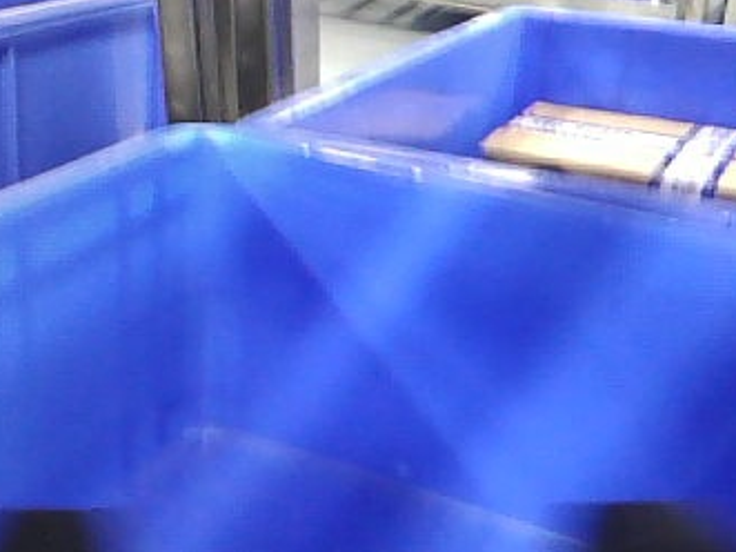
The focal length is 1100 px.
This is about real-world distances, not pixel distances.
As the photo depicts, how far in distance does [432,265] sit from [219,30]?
0.390 metres

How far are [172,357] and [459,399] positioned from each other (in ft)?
0.457

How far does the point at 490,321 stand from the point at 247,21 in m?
0.408

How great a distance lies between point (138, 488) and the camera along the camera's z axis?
1.711ft

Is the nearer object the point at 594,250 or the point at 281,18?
the point at 594,250

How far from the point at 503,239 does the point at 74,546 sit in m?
0.379

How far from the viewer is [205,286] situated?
1.763ft

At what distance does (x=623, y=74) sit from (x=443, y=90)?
0.190 meters

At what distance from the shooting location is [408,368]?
51.3cm

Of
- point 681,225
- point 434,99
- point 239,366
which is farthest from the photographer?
point 434,99

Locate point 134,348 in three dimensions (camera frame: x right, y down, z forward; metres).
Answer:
(-0.106, 0.033, 0.497)

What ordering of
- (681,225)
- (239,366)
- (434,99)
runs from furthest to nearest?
(434,99) → (239,366) → (681,225)

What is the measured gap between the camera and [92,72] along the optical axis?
796mm

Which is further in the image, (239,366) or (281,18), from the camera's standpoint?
(281,18)

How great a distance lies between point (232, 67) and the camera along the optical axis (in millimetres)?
824

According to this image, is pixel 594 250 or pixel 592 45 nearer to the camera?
pixel 594 250

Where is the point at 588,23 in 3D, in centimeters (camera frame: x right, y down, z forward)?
(17.6, -20.3, 88.8)

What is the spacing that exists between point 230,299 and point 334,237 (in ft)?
0.230

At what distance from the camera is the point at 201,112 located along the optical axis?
83.5 centimetres

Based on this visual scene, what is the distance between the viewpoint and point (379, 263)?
49.9cm

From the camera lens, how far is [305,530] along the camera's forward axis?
50.3 cm

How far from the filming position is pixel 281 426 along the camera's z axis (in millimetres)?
554

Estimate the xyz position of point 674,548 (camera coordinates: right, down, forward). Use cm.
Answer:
(2.9, 2.5, 10.3)
